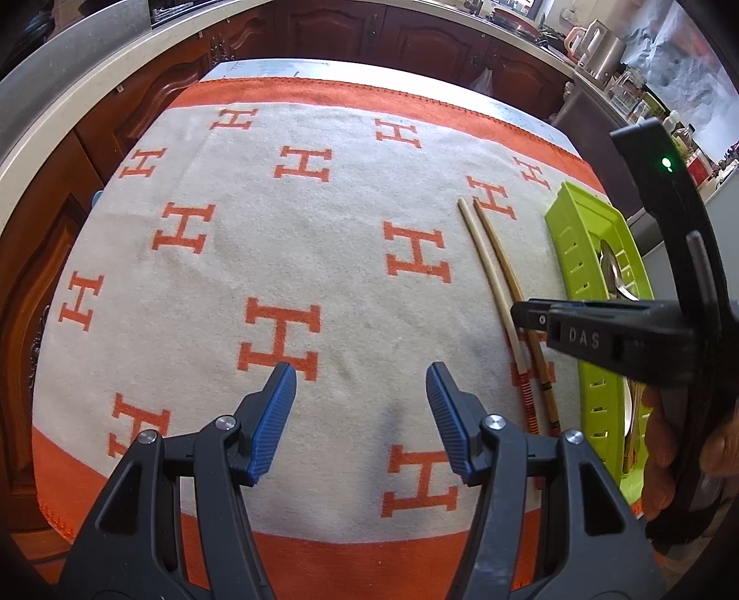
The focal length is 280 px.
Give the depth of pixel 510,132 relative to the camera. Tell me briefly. The distance between the lens and pixel 510,132 is 32 centimetres.
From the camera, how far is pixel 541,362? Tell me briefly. Judging by eye, pixel 541,362 is 17 centimetres from the camera.
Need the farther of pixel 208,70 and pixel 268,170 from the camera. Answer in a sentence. As for pixel 208,70 and pixel 268,170, the farther away is pixel 208,70.
